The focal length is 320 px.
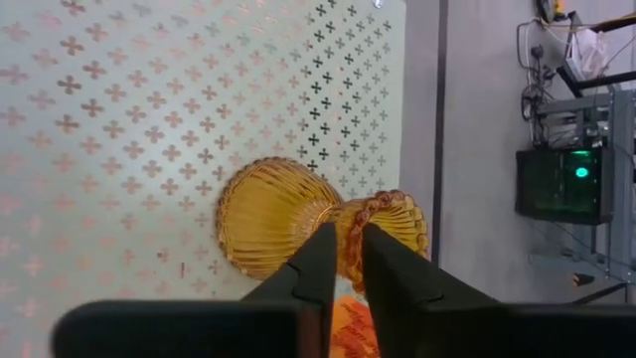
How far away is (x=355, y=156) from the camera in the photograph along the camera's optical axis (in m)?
0.216

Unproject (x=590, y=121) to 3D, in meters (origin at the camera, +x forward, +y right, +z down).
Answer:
(2.325, 1.972, -0.428)

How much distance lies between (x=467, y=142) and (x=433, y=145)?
0.337 meters

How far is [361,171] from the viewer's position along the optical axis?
8.62 inches

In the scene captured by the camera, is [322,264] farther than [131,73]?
No

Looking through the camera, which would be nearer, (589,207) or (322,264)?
(322,264)

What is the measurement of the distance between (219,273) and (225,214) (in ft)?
0.101

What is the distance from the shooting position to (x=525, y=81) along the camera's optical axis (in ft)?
8.098

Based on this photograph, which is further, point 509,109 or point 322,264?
point 509,109

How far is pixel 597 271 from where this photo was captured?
7.735 feet

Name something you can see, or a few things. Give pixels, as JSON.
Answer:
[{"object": "amber glass holder", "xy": [273, 224]}]

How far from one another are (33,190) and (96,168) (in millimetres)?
22

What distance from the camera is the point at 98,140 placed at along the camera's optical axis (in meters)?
0.136

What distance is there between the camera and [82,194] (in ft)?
0.437

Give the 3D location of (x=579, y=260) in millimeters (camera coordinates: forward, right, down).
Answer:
(2468, 2009, 612)

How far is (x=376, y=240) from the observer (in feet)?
0.290

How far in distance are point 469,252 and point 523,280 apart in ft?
2.517

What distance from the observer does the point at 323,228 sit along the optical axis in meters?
0.099
